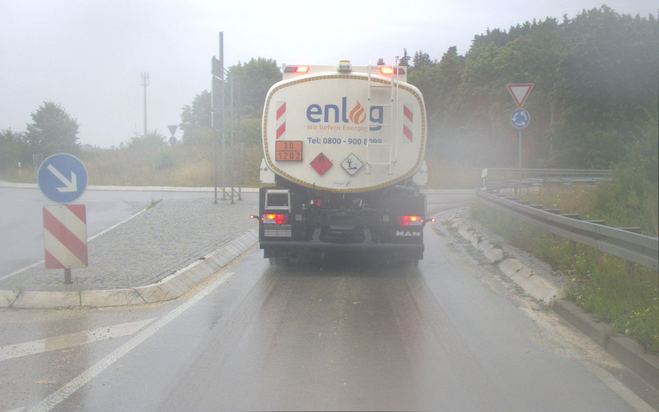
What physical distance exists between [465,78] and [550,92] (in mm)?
19509

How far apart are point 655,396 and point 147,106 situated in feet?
24.8

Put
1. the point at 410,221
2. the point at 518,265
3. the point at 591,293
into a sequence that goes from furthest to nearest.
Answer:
the point at 518,265 > the point at 410,221 > the point at 591,293

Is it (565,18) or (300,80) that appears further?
(565,18)

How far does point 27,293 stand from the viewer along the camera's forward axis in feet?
44.7

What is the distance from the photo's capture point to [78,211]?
1390cm

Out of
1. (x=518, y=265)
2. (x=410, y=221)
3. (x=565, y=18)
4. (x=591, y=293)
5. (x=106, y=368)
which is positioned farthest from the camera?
(x=565, y=18)

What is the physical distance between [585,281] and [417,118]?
340 centimetres

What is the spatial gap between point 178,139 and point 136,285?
5.82 feet

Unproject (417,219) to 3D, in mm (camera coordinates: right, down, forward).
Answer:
(1261, 249, 16507)

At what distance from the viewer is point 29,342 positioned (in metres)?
13.6

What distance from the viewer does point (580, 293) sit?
1285 centimetres

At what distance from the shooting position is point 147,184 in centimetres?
1390

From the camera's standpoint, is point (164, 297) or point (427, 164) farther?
point (427, 164)

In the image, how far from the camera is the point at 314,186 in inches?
664

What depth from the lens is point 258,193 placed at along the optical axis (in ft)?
55.5

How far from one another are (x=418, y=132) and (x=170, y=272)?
4.77m

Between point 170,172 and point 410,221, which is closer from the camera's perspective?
point 170,172

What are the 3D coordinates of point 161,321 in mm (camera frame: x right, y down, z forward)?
(-1941, 1387, 13744)

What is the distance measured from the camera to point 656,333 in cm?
933

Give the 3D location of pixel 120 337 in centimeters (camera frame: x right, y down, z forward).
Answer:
(-241, 157, 1369)

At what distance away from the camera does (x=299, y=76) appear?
16.9 meters

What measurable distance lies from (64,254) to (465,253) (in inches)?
229
